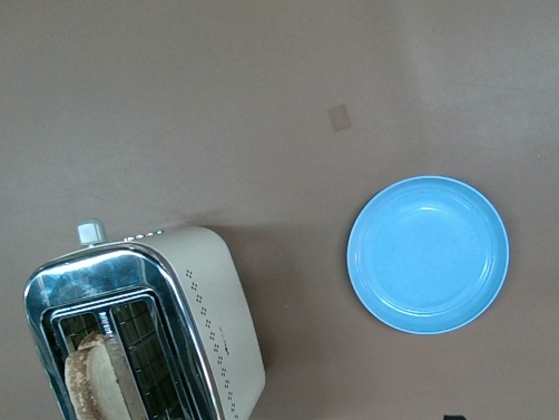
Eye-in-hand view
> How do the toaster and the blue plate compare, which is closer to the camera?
toaster
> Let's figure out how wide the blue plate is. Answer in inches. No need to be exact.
8
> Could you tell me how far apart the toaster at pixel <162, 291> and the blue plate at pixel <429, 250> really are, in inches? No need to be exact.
13
